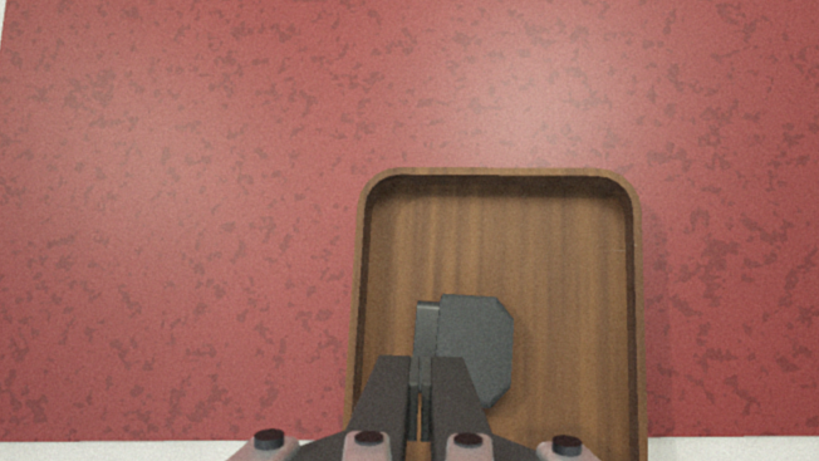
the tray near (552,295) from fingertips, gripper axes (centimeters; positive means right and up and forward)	[4.4, 1.4, 4.8]
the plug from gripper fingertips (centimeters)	3.9
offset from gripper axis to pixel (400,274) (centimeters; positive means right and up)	[-0.8, 2.0]
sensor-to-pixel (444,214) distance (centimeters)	20.0
